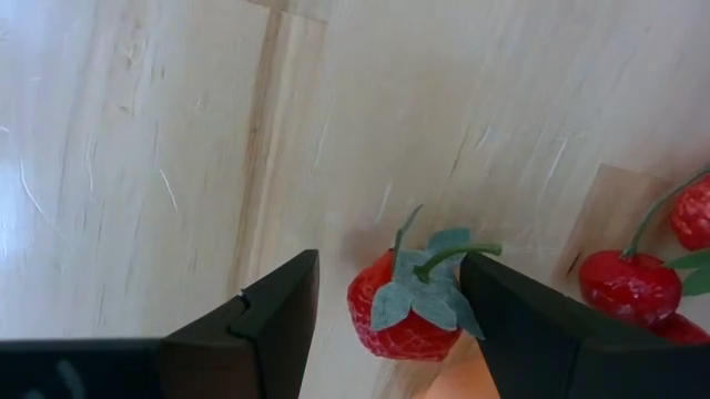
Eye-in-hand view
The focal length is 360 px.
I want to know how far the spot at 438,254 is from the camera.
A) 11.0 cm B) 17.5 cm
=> A
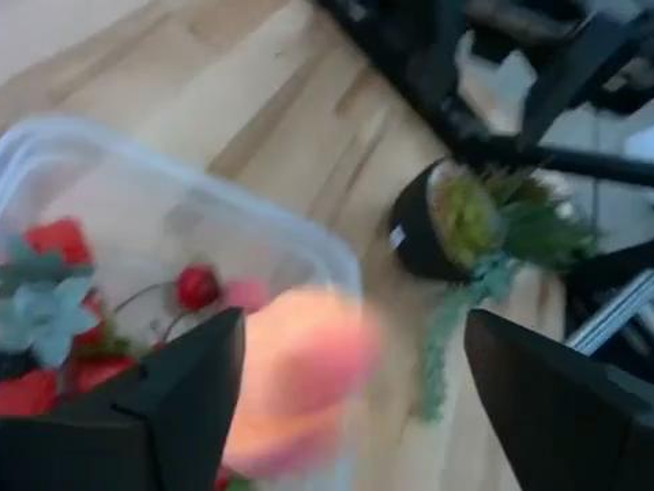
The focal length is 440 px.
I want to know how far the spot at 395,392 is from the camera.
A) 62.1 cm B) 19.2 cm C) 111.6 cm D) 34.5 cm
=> D
